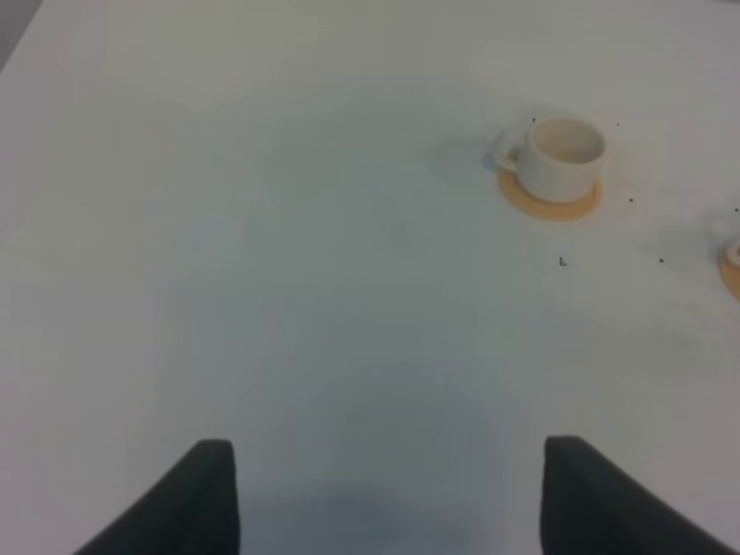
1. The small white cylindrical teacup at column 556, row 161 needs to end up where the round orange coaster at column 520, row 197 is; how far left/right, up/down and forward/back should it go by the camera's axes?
left by 16 mm, down by 19 mm, forward by 34 mm
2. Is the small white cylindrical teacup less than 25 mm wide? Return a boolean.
false
